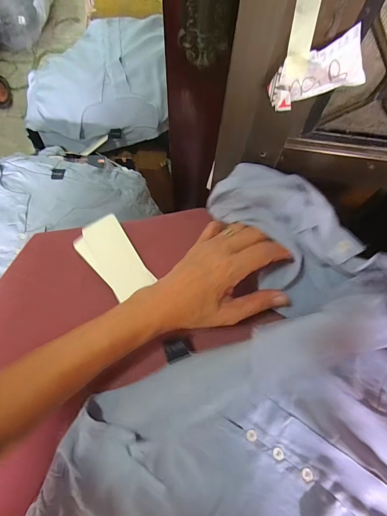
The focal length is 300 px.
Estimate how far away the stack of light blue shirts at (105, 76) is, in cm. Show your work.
Edges: (26, 90), (167, 90)
Physical span ~ 35.1 cm
Apparent span = 167 - 26 = 141 px
Depth = focal length * physical span / apparent span = 300 * 35.1 / 141 = 74.7 cm
